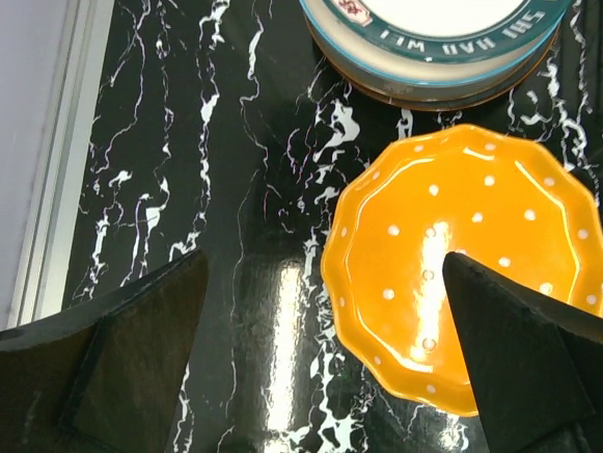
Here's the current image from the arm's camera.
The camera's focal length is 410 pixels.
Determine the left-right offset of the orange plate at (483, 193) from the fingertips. right by 10.9 centimeters
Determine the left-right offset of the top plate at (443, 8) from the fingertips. right by 7.8 centimeters
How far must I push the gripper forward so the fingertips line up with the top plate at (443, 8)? approx. 20.8 centimeters
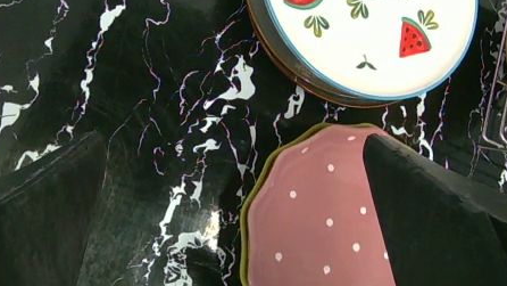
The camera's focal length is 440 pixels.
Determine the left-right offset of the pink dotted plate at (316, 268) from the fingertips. right by 6.0 centimeters
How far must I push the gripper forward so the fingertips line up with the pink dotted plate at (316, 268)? approx. 3.8 centimeters
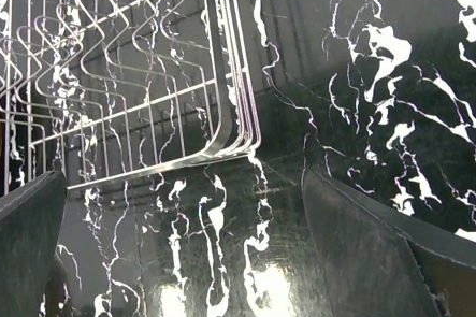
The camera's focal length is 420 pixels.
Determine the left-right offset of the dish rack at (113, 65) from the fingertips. left by 7.7 centimeters
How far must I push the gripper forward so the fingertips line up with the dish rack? approx. 26.1 centimeters
